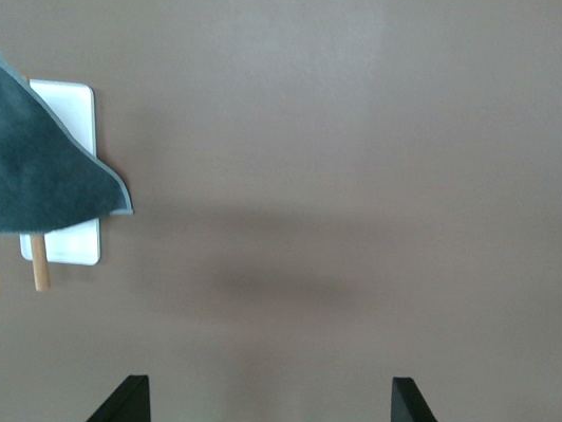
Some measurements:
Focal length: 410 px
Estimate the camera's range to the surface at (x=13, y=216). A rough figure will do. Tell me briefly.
45 cm or so.
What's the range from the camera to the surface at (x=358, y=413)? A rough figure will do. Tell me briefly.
63 cm, roughly.
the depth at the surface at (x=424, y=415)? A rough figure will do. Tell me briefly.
About 12 cm from the camera.
